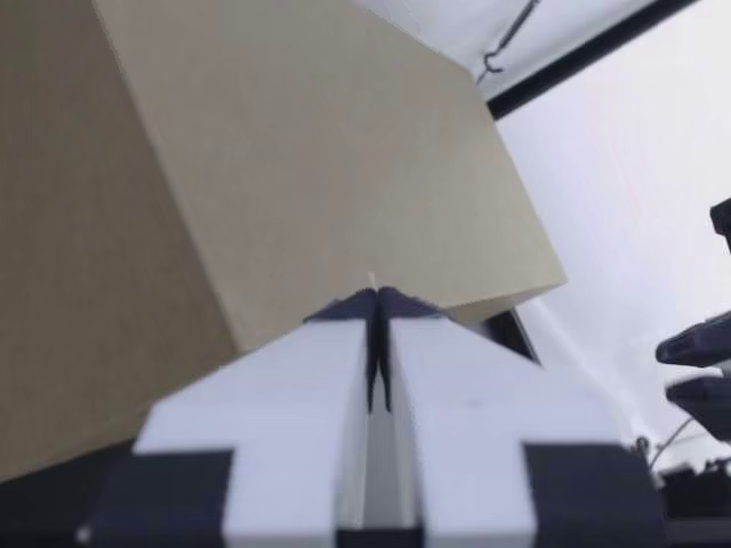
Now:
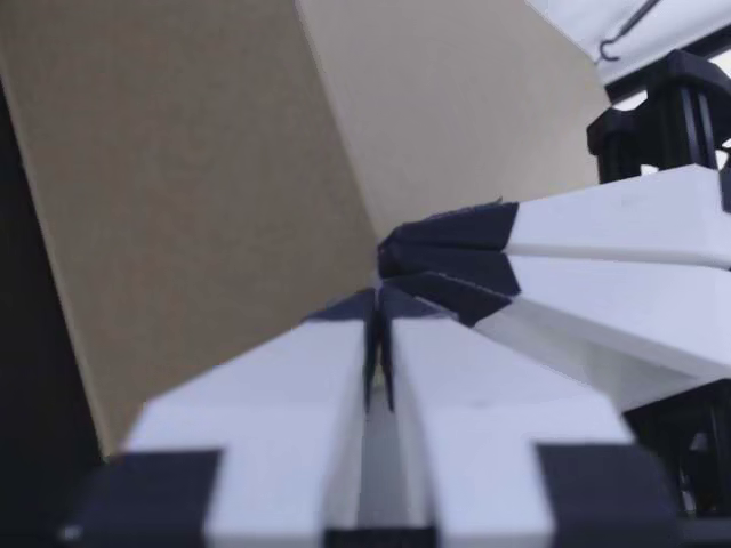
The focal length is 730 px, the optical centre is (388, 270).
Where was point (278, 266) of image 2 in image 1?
[117, 292]
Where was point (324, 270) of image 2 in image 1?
[157, 292]
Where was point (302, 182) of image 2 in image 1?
[131, 212]
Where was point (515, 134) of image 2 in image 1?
[370, 151]
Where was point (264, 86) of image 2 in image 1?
[93, 126]
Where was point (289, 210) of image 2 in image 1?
[123, 239]
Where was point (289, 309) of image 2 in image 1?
[130, 331]
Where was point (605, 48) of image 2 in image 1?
[489, 61]
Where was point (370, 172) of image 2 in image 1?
[193, 200]
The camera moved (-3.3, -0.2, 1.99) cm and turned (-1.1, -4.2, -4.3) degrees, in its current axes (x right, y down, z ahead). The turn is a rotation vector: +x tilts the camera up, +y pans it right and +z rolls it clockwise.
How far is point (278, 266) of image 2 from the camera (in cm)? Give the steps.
Same point in image 1: (117, 292)
Lens distortion: small
Corrected for the turn = (117, 292) rotated by (1.1, 4.2, 4.3) degrees = (176, 260)
Parallax in x = 176 - 278 = -102 px
Pixels from centre = 176 - 388 = -212 px
Depth = (focal length * move right - pixels from centre * move ahead) / parallax = (730 * (-3.3) - (-212) * 1.99) / (-102) = (-2409 - (-421.88)) / (-102) = -1987.12 / (-102) = 19.5 cm
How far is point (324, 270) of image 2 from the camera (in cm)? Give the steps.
Same point in image 1: (157, 292)
Lens distortion: small
Corrected for the turn = (157, 292) rotated by (1.1, 4.2, 4.3) degrees = (214, 263)
Parallax in x = 214 - 324 = -110 px
Pixels from centre = 214 - 388 = -174 px
Depth = (focal length * move right - pixels from centre * move ahead) / parallax = (730 * (-3.3) - (-174) * 1.99) / (-110) = (-2409 - (-346.26)) / (-110) = -2062.74 / (-110) = 18.8 cm
